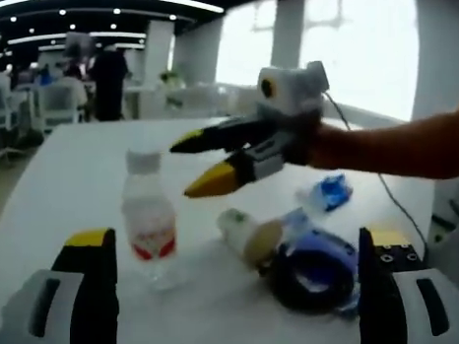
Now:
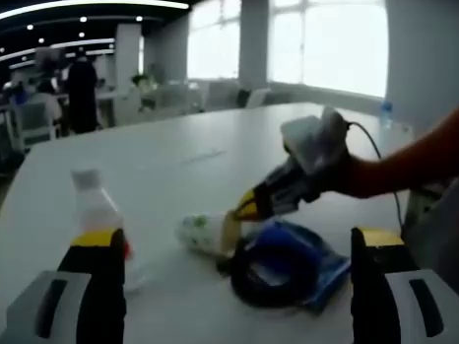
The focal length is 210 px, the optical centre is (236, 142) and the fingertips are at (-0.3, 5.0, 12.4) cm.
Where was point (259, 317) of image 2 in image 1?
[297, 322]
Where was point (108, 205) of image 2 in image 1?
[162, 195]
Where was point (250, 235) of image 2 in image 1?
[289, 240]
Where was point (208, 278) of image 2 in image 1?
[246, 280]
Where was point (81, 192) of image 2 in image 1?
[131, 176]
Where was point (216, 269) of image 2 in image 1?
[256, 272]
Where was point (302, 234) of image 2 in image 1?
[338, 243]
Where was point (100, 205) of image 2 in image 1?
[152, 194]
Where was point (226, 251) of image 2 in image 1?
[265, 255]
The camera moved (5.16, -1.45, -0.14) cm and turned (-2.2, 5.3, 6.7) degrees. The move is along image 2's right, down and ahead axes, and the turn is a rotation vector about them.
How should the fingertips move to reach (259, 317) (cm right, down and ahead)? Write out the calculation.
Same point in image 1: (297, 322)
Lens distortion: too large to triangulate
Depth ≈ 18.3 cm
Right of the camera ≈ 2.8 cm
Down from the camera ≈ 20.9 cm
From the fingertips = (right, down, depth) - fingertips = (2.8, 20.9, 18.3) - (-0.3, 5.0, 12.4) = (3.1, 15.9, 5.9) cm
Between the fingers? no
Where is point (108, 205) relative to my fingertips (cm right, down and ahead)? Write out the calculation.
Same point in image 1: (162, 195)
Lens distortion: too large to triangulate
Depth ≈ 18.1 cm
Right of the camera ≈ -13.2 cm
Down from the camera ≈ 6.5 cm
From the fingertips = (right, down, depth) - fingertips = (-13.2, 6.5, 18.1) - (-0.3, 5.0, 12.4) = (-12.9, 1.5, 5.7) cm
Between the fingers? no
